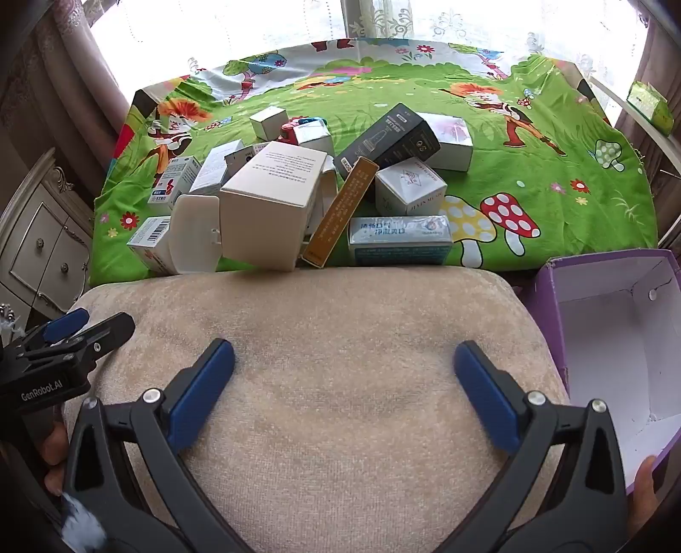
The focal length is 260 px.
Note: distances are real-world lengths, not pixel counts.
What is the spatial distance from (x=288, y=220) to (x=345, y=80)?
1.507 ft

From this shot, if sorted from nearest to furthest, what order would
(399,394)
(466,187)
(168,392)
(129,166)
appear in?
(168,392)
(399,394)
(466,187)
(129,166)

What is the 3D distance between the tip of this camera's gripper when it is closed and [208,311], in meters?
0.077

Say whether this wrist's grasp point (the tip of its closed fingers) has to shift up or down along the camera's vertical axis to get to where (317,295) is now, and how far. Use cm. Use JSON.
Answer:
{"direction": "up", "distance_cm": 2.0}

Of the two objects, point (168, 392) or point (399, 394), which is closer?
point (168, 392)

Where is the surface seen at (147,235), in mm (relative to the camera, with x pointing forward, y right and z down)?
(189, -180, -27)

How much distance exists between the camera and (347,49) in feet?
1.589

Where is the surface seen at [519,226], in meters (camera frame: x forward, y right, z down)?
(0.198, 0.158, -0.034)

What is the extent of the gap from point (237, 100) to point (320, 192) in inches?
17.48

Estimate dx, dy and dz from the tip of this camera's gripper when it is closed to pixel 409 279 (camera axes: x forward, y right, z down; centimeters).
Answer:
(1.8, 3.6, -2.8)

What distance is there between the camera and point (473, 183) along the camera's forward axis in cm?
23.0

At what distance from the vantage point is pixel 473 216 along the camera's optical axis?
20.9cm

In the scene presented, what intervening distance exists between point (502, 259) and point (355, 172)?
13.5cm

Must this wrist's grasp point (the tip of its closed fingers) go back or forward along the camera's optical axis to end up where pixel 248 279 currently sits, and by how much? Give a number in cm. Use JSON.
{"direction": "forward", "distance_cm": 2.7}

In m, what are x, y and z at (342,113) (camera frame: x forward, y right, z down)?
(0.340, -0.003, -0.222)

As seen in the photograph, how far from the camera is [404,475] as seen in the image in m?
0.061

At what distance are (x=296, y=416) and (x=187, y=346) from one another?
69mm

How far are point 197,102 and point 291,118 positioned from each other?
289 millimetres

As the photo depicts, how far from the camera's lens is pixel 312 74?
49.4 centimetres

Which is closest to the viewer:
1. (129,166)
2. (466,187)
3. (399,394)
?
(399,394)

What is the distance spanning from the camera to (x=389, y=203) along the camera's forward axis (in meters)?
0.193

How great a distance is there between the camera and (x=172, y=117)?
382 millimetres

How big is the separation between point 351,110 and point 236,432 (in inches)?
15.56

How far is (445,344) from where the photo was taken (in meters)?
0.107

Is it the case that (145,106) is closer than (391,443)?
No

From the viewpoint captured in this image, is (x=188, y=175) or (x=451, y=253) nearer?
(x=451, y=253)

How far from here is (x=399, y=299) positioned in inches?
5.11
